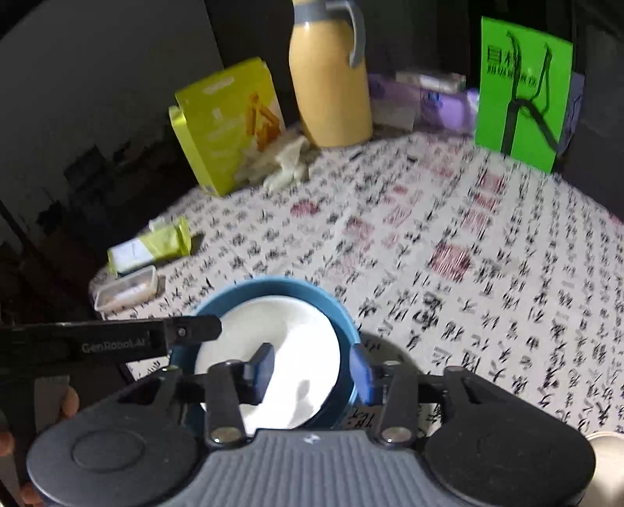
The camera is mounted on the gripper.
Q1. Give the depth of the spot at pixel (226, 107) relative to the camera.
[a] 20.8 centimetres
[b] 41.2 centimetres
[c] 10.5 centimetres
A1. b

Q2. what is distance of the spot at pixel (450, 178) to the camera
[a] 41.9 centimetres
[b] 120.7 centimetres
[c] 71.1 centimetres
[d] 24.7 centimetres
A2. a

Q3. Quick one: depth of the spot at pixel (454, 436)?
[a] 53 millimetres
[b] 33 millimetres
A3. a

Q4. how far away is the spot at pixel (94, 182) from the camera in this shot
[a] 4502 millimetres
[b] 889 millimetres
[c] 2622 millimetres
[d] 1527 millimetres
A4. d

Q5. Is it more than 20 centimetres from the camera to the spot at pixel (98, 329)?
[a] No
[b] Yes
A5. a

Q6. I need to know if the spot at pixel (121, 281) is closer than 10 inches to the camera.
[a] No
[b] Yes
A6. a

